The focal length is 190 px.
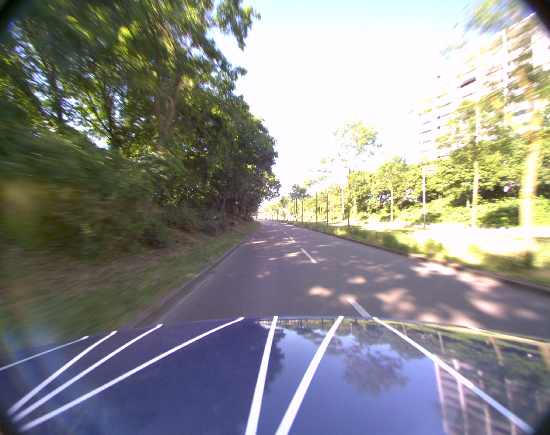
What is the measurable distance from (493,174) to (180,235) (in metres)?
34.1

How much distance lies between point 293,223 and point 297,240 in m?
26.5

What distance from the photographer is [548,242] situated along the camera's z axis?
1012cm

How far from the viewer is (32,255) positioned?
3.99 metres

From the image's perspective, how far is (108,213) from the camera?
459cm

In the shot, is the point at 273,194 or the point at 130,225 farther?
the point at 273,194

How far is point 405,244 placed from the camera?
8149 millimetres

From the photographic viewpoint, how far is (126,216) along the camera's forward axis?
15.6 feet

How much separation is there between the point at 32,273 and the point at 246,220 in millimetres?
28748

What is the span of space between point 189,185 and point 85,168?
6.23 metres

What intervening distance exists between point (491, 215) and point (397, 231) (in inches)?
537

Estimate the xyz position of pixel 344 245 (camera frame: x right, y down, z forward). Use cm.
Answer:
(395, 146, 1106)

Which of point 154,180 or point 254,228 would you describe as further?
point 254,228

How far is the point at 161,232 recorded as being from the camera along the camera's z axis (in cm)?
723

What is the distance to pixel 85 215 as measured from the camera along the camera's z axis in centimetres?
412

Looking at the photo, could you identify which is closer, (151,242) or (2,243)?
(2,243)

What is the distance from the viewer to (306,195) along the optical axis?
34172 mm

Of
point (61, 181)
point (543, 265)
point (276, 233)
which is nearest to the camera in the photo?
point (61, 181)

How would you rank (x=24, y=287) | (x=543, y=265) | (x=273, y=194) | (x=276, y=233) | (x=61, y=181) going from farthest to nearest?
(x=273, y=194) → (x=276, y=233) → (x=543, y=265) → (x=61, y=181) → (x=24, y=287)

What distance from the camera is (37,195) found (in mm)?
3744

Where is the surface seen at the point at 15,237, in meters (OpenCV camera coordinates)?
(-5.64, 0.39, 4.17)

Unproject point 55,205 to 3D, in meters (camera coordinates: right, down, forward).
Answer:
(-4.08, -0.26, 3.57)

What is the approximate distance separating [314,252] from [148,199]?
7.06 meters
